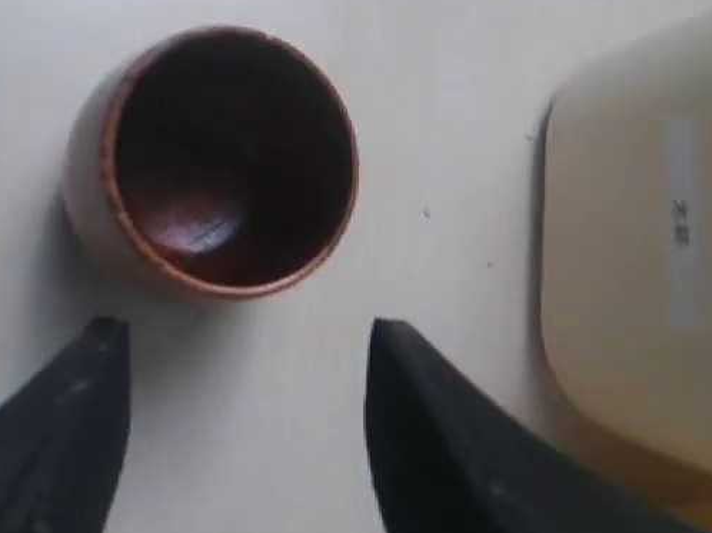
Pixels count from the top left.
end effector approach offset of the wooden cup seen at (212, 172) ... 121 mm.
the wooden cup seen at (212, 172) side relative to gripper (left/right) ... Left.
